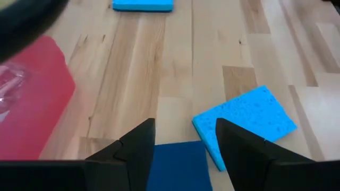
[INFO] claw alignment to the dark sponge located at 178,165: 3 mm to the left / 64 mm down
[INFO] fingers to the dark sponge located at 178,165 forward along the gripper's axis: 37 mm
